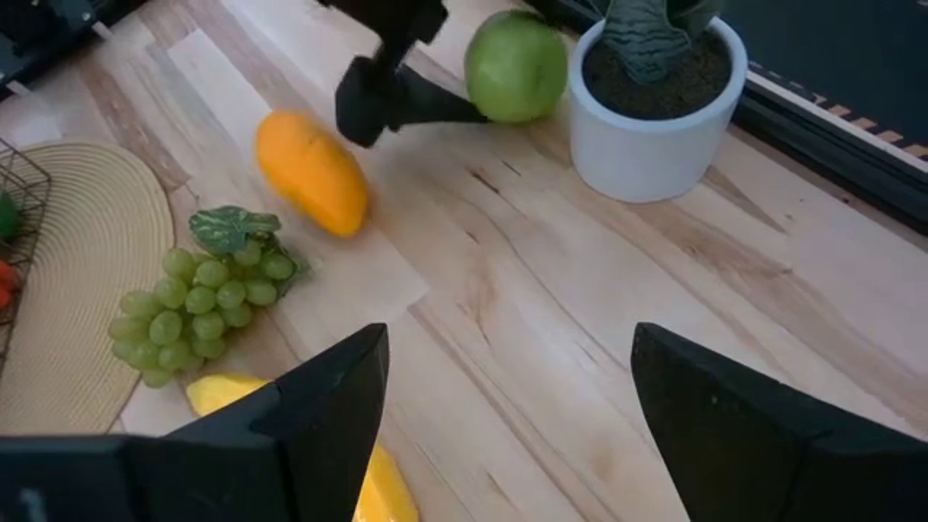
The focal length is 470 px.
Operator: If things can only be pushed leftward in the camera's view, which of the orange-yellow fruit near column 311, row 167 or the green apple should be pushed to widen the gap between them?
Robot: the orange-yellow fruit
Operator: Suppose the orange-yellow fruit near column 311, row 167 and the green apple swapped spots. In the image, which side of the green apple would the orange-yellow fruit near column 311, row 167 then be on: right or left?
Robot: right
